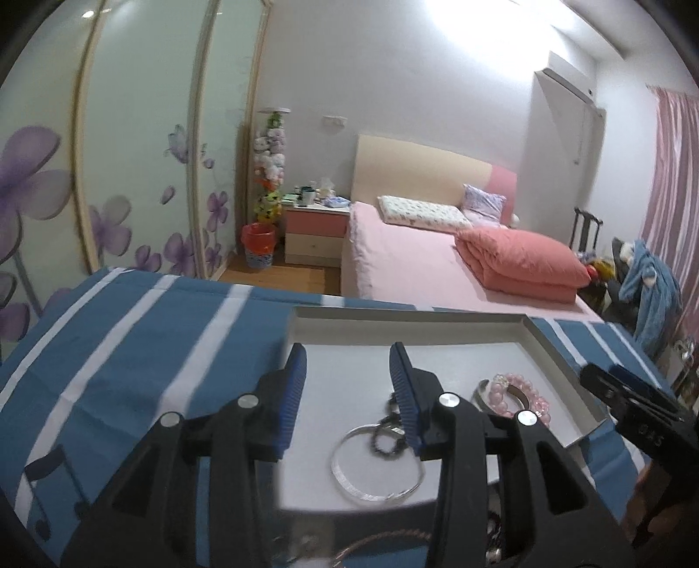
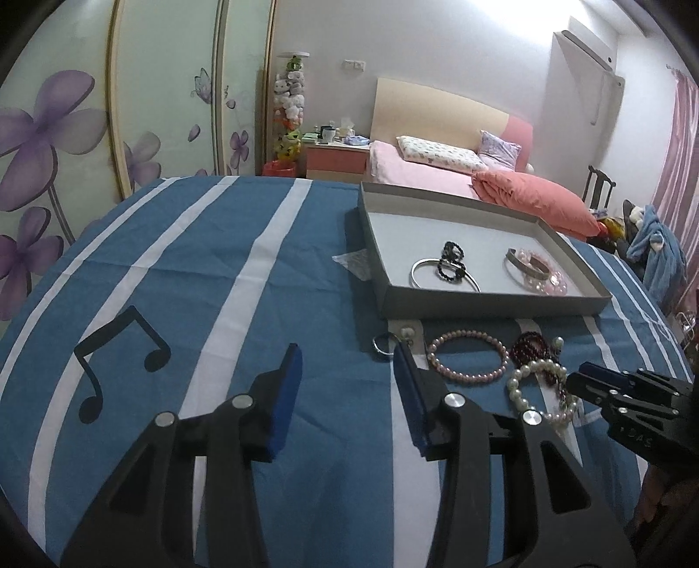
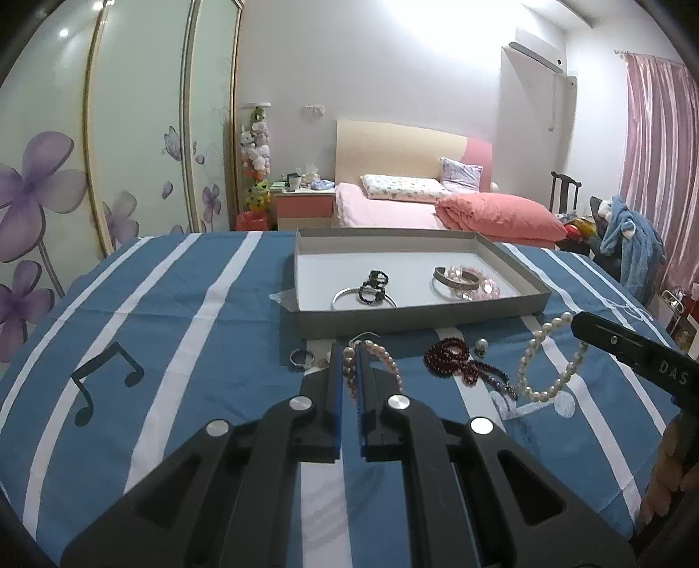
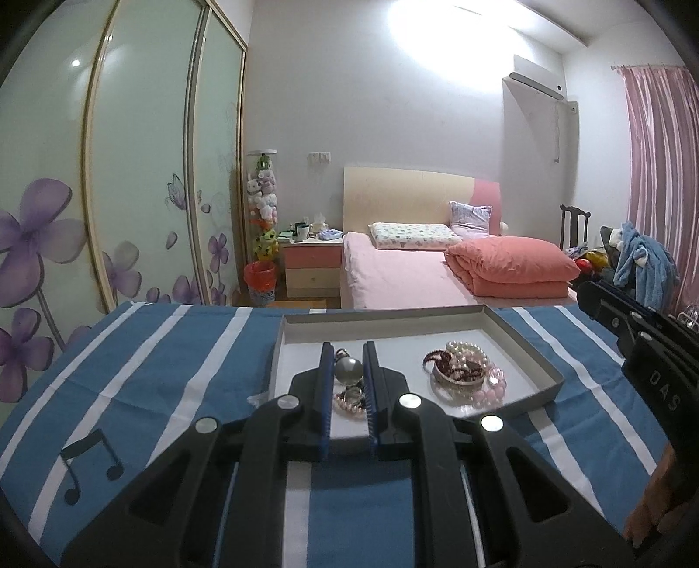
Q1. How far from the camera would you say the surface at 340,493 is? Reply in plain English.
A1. The depth of the surface at 340,493 is 167 mm.

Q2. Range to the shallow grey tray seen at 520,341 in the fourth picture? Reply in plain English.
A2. The camera is separated from the shallow grey tray seen at 520,341 in the fourth picture by 318 mm.

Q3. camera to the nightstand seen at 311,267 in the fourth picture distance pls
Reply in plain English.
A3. The depth at the nightstand seen at 311,267 in the fourth picture is 2038 mm.

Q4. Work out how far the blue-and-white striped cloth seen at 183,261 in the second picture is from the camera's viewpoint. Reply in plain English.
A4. The distance between the lens and the blue-and-white striped cloth seen at 183,261 in the second picture is 230 mm.

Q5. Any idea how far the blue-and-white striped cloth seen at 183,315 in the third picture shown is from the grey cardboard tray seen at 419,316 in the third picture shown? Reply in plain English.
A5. The actual distance between the blue-and-white striped cloth seen at 183,315 in the third picture shown and the grey cardboard tray seen at 419,316 in the third picture shown is close to 256 mm.

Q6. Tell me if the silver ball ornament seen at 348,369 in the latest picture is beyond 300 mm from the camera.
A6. No.

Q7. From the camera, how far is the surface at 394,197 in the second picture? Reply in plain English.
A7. The camera is separated from the surface at 394,197 in the second picture by 346 mm.

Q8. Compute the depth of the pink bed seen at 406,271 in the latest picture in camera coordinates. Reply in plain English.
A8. The camera sees the pink bed seen at 406,271 in the latest picture at a depth of 1499 mm.

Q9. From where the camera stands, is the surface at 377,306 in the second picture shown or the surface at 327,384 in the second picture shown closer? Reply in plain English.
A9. Looking at the surface at 377,306 in the second picture shown and the surface at 327,384 in the second picture shown, the camera sits closer to the surface at 327,384 in the second picture shown.

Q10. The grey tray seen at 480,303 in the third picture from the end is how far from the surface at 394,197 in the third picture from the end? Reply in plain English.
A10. The surface at 394,197 in the third picture from the end and the grey tray seen at 480,303 in the third picture from the end sit about 203 mm from each other.

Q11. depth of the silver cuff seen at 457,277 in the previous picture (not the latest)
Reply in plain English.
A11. The distance between the lens and the silver cuff seen at 457,277 in the previous picture (not the latest) is 343 mm.

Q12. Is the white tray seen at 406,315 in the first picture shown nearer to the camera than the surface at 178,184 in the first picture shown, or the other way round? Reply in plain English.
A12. Comparing how far the surface at 178,184 in the first picture shown and the white tray seen at 406,315 in the first picture shown are from the camera, the nearer is the white tray seen at 406,315 in the first picture shown.

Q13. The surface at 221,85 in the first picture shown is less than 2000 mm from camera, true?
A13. Yes.

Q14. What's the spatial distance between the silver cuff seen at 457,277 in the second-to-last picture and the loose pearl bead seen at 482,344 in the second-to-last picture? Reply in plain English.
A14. A string stretched from the silver cuff seen at 457,277 in the second-to-last picture to the loose pearl bead seen at 482,344 in the second-to-last picture would measure 125 mm.

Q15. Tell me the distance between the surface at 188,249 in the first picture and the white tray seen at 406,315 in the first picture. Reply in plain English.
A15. The distance of the surface at 188,249 in the first picture from the white tray seen at 406,315 in the first picture is about 1416 mm.

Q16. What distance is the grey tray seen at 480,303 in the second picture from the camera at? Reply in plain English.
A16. Seen from the camera, the grey tray seen at 480,303 in the second picture lies at a depth of 200 mm.

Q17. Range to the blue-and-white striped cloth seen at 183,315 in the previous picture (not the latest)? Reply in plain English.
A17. Along the camera's viewing axis, the blue-and-white striped cloth seen at 183,315 in the previous picture (not the latest) is 263 mm out.

